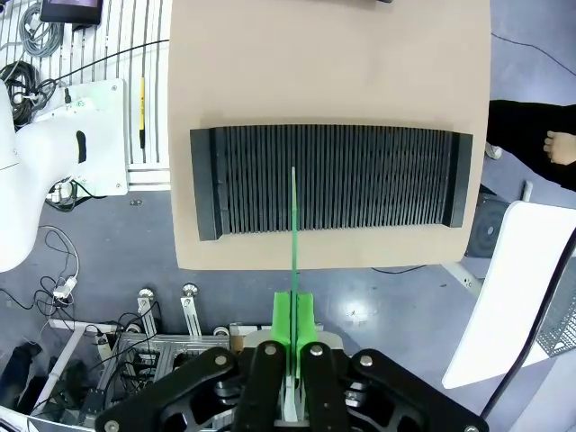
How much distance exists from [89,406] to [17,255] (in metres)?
1.131

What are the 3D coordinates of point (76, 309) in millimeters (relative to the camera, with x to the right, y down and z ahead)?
(-1222, 492, 1535)

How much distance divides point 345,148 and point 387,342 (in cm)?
173.4

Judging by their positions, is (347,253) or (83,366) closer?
(347,253)

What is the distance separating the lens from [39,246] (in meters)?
1.385

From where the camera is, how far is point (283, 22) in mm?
448

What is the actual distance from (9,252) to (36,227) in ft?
0.208

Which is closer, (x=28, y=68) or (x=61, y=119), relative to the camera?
(x=61, y=119)

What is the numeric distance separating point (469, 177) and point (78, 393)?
94.87 inches

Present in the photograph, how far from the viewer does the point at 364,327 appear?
5.994 feet

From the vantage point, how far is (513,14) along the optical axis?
1.236 meters

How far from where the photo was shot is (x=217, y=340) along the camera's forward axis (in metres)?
1.541

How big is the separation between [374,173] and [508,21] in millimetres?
1702

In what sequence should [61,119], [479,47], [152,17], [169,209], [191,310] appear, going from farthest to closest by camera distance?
[191,310]
[169,209]
[152,17]
[479,47]
[61,119]

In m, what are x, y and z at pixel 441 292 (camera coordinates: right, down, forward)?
(0.957, 0.429, 1.822)

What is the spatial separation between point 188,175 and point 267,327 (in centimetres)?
134.2

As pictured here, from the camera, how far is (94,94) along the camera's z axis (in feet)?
1.806

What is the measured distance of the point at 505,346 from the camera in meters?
0.809

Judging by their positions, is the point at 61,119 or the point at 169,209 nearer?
the point at 61,119

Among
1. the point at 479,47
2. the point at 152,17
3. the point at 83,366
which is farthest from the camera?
the point at 83,366

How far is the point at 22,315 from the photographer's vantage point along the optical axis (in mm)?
1510

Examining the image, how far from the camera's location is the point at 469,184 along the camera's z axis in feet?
1.919

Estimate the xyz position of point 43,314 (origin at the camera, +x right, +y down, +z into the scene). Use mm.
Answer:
(-1507, 559, 1527)
